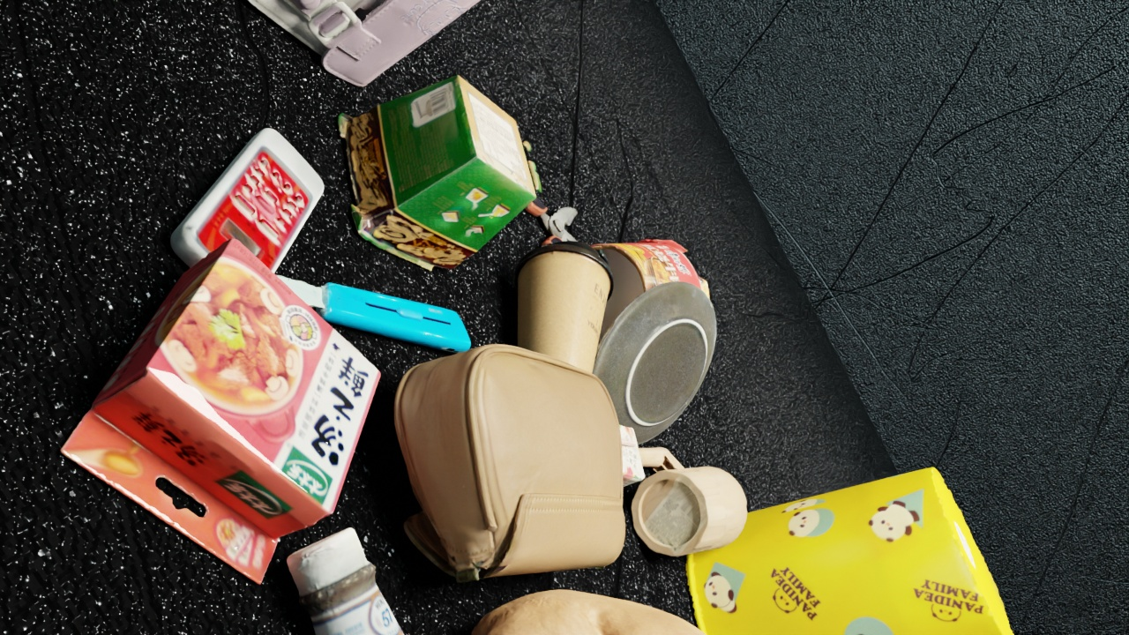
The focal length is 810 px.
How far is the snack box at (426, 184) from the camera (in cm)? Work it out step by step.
Edges: (354, 206), (527, 146)
Physical span across the line of sight: about 14.1 cm
Span in the image = sqrt((527 - 354)^2 + (206 - 146)^2) = 183 px
Distance from the camera = focal length * physical span / span in the image = 810 * 14.1 / 183 = 62.4 cm
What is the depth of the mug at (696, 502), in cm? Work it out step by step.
Edges: (631, 501), (747, 502)
Physical span across the line of sight: about 11.5 cm
Span in the image = sqrt((747 - 631)^2 + (502 - 501)^2) = 116 px
Distance from the camera = focal length * physical span / span in the image = 810 * 11.5 / 116 = 80.3 cm
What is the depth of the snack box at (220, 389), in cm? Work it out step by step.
Edges: (314, 309), (165, 522)
Physical span across the line of sight: about 12.8 cm
Span in the image = sqrt((314 - 165)^2 + (522 - 309)^2) = 260 px
Distance from the camera = focal length * physical span / span in the image = 810 * 12.8 / 260 = 39.9 cm
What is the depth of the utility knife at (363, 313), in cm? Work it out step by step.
Edges: (293, 291), (468, 333)
Physical span across the line of sight: about 12.2 cm
Span in the image = sqrt((468 - 293)^2 + (333 - 291)^2) = 180 px
Distance from the camera = focal length * physical span / span in the image = 810 * 12.2 / 180 = 54.9 cm
